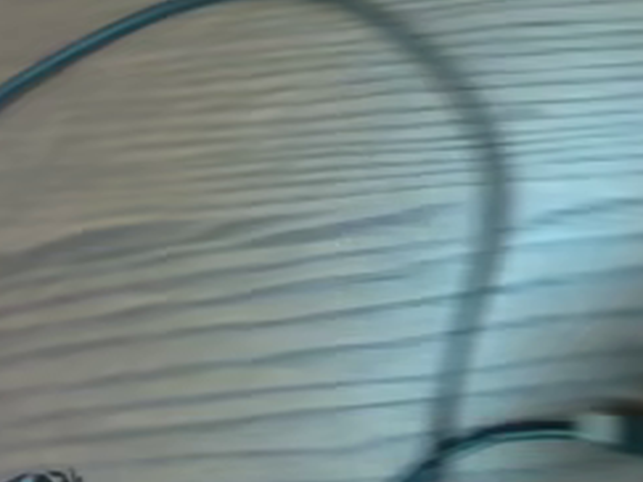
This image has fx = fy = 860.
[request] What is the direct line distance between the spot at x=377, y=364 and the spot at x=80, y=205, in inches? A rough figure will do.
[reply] 5 in
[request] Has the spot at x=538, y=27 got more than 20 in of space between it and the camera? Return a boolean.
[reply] false
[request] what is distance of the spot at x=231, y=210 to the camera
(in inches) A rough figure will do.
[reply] 11 in
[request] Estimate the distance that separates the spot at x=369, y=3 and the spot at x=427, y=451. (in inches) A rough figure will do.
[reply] 6 in
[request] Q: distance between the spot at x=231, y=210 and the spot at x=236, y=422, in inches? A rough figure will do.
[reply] 3 in
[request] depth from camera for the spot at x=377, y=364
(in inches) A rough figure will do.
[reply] 11 in
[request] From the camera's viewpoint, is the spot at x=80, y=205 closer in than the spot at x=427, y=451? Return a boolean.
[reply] false
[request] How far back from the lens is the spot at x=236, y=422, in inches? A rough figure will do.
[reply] 11 in
